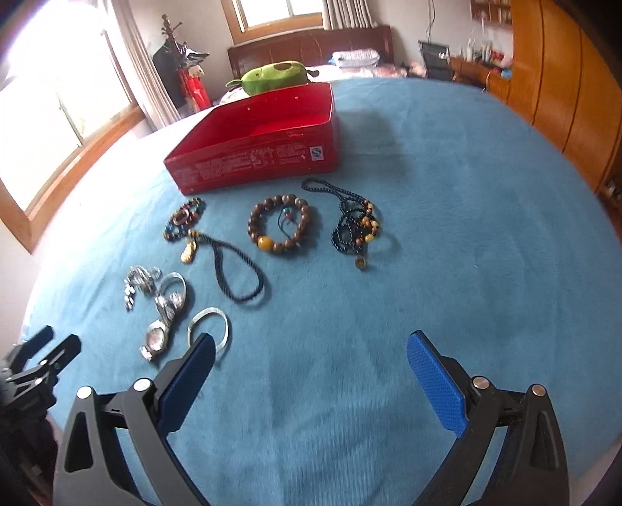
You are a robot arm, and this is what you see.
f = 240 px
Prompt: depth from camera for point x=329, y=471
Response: 12.0cm.

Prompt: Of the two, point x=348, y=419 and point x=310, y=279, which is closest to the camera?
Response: Point x=348, y=419.

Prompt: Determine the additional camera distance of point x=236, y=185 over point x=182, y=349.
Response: 11.9cm.

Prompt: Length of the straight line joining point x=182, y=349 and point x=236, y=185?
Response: 22.4cm.

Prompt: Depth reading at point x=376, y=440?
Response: 12.8cm.

